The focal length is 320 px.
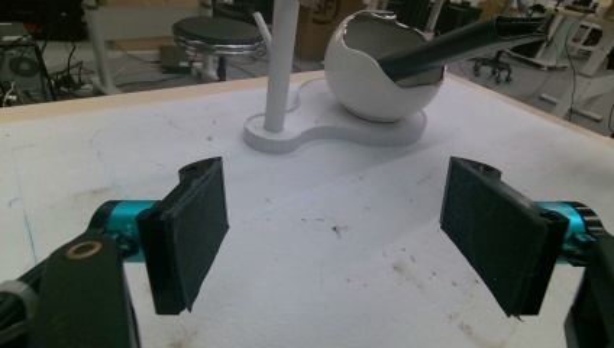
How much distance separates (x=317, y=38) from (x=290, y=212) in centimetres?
237.8

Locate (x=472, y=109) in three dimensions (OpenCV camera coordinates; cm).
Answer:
(26.4, -10.3, 49.9)

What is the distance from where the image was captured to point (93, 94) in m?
1.586

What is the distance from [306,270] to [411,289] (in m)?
0.070

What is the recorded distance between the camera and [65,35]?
6.812 feet

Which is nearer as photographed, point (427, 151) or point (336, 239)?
point (336, 239)

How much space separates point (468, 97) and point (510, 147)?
0.170m

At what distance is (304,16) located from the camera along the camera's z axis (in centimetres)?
230.7

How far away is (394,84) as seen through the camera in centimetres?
30.9

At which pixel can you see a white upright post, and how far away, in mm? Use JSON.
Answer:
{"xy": [281, 65], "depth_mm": 278}

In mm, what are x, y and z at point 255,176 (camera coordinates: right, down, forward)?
(-45, 2, 274)

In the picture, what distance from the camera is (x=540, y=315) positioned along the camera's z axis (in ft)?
0.669

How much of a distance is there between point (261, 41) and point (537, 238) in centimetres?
117.9

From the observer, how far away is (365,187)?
28.5 centimetres

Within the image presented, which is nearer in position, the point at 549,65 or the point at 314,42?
the point at 314,42

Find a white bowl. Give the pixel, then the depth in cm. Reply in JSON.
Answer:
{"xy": [375, 80], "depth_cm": 31.1}

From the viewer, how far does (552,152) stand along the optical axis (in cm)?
41.5

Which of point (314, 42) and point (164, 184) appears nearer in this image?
point (164, 184)

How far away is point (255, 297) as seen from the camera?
18.2 centimetres
